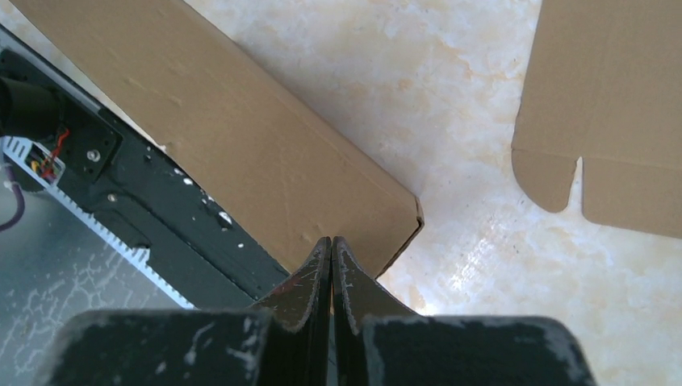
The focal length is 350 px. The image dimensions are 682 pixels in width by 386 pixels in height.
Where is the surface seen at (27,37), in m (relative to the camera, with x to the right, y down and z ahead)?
(-0.391, -0.194, 0.433)

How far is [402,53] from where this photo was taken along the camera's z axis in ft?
1.12

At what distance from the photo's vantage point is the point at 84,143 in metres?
0.41

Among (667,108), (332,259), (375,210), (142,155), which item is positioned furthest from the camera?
(142,155)

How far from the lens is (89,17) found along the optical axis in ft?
0.57

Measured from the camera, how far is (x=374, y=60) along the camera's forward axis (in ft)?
1.14

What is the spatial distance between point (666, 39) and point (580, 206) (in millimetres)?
154

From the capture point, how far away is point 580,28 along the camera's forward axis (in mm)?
306

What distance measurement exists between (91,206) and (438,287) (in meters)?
0.41

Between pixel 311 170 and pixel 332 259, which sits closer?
pixel 332 259

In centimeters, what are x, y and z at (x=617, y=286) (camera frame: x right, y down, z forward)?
(25.1, 8.5, 31.2)

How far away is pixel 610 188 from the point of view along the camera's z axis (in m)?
0.30

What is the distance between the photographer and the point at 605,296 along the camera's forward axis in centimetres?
31.4

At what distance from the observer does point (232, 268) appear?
387 mm

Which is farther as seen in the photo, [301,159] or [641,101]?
[641,101]

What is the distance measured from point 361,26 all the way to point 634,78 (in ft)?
0.82

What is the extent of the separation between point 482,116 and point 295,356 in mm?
328

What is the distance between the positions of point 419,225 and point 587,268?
244 mm

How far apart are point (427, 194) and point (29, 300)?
0.51m

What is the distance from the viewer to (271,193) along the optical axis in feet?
0.53

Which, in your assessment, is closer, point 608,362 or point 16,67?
point 608,362

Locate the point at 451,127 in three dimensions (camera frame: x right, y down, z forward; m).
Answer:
(0.106, -0.063, 0.335)

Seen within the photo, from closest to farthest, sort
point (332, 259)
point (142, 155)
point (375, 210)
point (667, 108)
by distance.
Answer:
point (332, 259) → point (375, 210) → point (667, 108) → point (142, 155)
